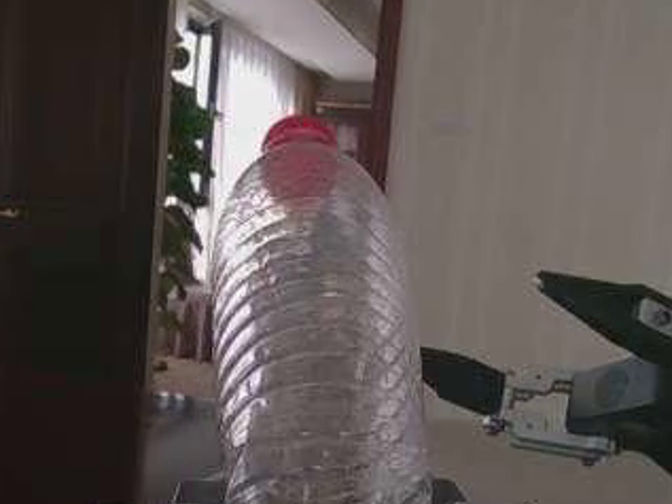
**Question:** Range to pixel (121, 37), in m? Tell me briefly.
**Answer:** Pixel (121, 37) has a depth from the camera of 2.707 m.

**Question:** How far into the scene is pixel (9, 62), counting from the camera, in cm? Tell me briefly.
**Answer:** Pixel (9, 62) is at a depth of 227.6 cm.

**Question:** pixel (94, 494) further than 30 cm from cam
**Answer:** yep

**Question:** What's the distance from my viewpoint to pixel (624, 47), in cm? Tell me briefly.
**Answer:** In camera coordinates, pixel (624, 47) has a depth of 248.4 cm.

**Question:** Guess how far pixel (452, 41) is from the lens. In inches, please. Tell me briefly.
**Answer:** From where the picture was taken, pixel (452, 41) is about 102.7 in away.

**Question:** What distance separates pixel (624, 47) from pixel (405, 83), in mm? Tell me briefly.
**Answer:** The vector from pixel (624, 47) to pixel (405, 83) has a length of 629 mm.

